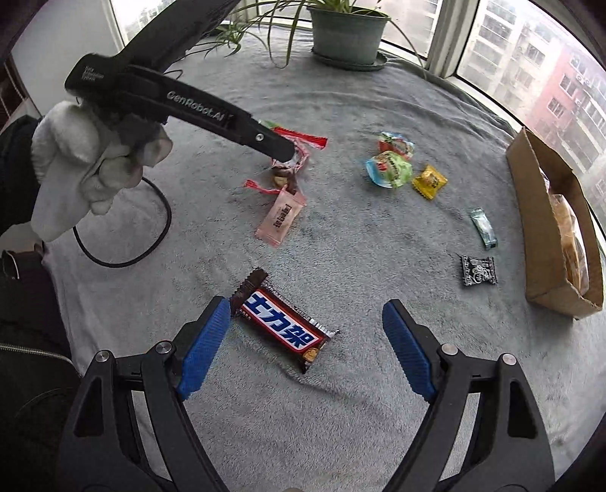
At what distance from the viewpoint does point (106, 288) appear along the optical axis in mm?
168

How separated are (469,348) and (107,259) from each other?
358 millimetres

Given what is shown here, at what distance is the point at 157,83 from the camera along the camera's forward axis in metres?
0.080

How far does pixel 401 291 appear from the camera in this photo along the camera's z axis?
0.172 m

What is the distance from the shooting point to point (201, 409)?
13.0 centimetres

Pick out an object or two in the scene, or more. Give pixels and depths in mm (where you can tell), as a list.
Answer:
- cardboard box (545, 227)
- chocolate bar (284, 326): 145 mm
- bench (378, 246): 189 mm
- yellow packet (429, 181): 210 mm

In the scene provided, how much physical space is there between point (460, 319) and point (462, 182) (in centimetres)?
15.9

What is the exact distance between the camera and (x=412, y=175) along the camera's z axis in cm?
22.4

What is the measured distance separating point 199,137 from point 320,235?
198mm

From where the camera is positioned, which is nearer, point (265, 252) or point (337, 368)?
point (337, 368)

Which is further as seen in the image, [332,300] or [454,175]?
[454,175]

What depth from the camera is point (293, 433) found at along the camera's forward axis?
12.5cm

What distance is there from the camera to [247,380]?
144 millimetres

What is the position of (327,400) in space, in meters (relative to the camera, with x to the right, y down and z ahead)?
(0.017, 0.115, 0.138)

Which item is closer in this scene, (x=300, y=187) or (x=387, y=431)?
(x=387, y=431)

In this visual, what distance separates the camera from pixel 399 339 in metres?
0.090

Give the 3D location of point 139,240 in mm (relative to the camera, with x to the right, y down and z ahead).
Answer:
(-164, 1, 190)

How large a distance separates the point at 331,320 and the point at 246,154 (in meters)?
0.185
